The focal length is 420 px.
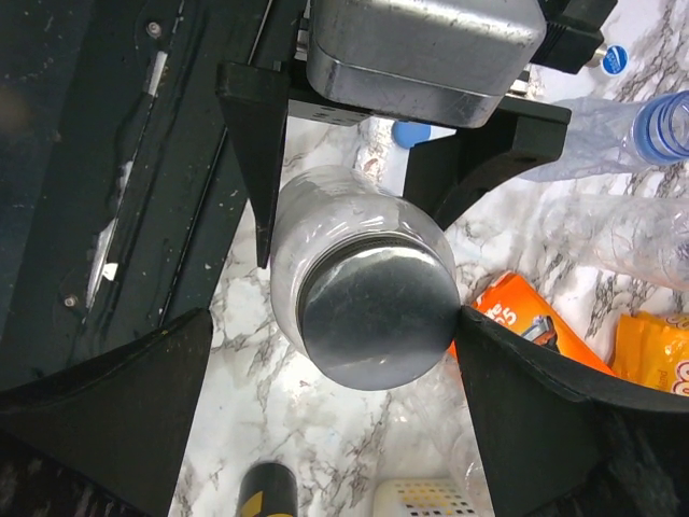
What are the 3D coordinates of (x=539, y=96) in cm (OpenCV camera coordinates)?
(18.1, -15.4, 39.3)

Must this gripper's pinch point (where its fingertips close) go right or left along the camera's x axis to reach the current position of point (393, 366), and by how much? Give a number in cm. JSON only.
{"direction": "right", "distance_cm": 2.1}

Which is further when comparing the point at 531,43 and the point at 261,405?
the point at 261,405

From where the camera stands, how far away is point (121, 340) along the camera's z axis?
1.266 feet

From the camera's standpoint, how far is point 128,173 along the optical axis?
35.8 cm

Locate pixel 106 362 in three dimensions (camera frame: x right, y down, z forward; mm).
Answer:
(-56, 23, 97)

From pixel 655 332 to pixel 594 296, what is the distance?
6.1 cm

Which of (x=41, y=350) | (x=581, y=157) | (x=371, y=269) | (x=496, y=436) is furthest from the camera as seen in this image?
(x=41, y=350)

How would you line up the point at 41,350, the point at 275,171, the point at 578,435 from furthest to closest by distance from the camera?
the point at 41,350 > the point at 275,171 > the point at 578,435

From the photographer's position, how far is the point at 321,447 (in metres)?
0.430

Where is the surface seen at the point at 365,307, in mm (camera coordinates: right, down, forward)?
(6, 15, 132)

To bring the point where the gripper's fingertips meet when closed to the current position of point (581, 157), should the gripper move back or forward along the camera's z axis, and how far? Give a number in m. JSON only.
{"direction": "forward", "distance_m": 0.103}

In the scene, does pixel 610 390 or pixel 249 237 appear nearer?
pixel 610 390

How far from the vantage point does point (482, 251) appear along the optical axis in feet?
1.358

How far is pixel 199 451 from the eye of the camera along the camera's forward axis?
41.4cm

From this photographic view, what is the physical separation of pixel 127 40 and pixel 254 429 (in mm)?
364

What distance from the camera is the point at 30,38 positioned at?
1.082ft

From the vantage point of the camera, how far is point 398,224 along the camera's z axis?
0.475 feet

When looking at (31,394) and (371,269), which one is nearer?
(31,394)

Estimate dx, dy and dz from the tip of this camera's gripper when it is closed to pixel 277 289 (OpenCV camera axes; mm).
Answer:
(-19, -9, 4)

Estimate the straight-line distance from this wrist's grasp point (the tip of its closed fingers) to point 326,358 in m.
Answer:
0.017

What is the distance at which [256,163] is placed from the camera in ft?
0.538

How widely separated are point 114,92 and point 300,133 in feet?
0.510

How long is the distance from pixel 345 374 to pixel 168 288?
294 millimetres

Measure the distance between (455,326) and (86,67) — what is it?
364mm

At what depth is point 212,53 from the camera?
352 millimetres

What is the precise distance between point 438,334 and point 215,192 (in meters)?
0.292
